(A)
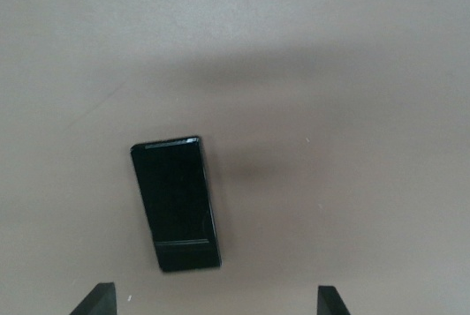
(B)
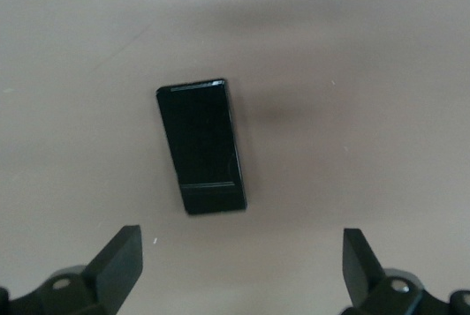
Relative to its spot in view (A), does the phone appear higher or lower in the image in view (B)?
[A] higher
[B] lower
A
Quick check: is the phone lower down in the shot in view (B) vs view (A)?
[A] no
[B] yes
A
